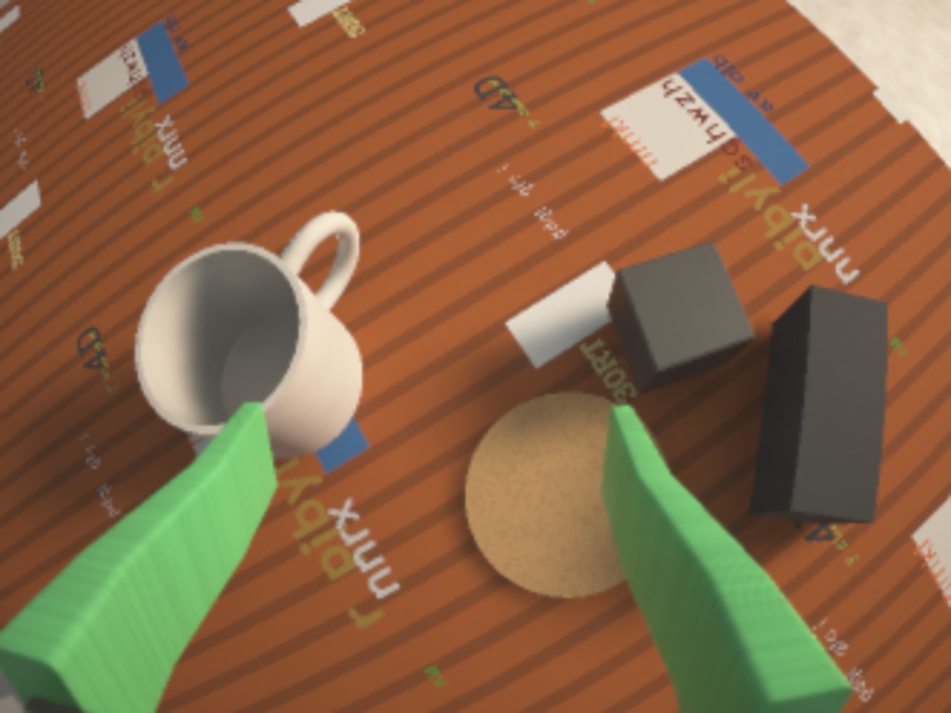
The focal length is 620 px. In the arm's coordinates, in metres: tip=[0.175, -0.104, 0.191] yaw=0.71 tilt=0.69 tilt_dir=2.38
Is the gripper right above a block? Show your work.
Block: pixel (676, 317)
Spot straight below the gripper: (490, 492)
Offset right in the picture ≈ 0.079 m
Offset up in the picture ≈ 0.066 m
Picture right, in the arm's axes = (cos(yaw), sin(yaw)) = (cos(0.71), sin(0.71)) = (0.758, 0.652)
Picture up, in the arm's axes = (-sin(yaw), cos(yaw)) = (-0.652, 0.758)
Move = offset right × picture right + offset up × picture up = 0.079 × (0.758, 0.652) + 0.066 × (-0.652, 0.758) = (0.017, 0.102) m
New position = tip + move = (0.175, -0.104) + (0.017, 0.102) = (0.192, -0.002) m
Length of the move = √(0.017² + 0.102²) = 0.103 m
Lined up (within 0.02 m)? 0.103 ≥ 0.02, so no
